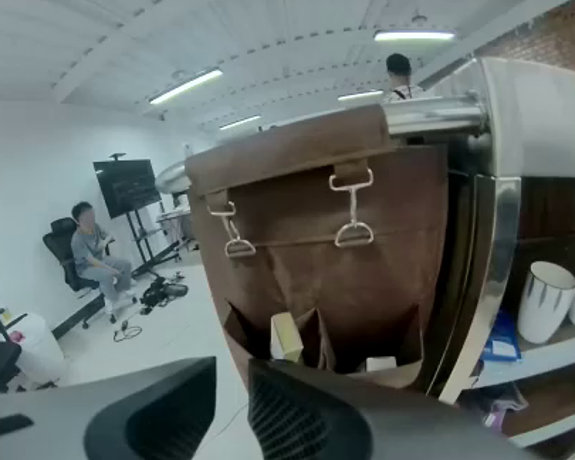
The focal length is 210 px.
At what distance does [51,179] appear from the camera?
1.49 meters

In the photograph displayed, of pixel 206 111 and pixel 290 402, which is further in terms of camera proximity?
pixel 206 111

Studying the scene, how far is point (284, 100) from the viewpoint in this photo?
169.01 inches

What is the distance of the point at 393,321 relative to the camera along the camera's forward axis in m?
0.23

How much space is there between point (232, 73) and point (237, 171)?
3956 millimetres

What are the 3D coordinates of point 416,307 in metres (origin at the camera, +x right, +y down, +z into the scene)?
(0.140, 0.077, 0.212)

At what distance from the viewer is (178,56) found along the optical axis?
2159mm

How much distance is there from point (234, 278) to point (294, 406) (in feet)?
0.63

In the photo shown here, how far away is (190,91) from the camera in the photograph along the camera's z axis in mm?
3204

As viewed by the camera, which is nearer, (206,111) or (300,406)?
(300,406)

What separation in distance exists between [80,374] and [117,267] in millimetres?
1176

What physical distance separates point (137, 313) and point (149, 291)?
1.060 feet

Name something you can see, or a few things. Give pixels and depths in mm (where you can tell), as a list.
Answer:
- pale box (286, 335)
- cart pocket (338, 344): 249 mm

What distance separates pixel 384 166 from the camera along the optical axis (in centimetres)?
17.4

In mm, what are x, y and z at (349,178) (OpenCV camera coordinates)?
(45, -37, 155)

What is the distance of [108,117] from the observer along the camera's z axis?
236.7 centimetres

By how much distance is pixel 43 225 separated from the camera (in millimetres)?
1356

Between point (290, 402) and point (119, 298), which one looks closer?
point (290, 402)
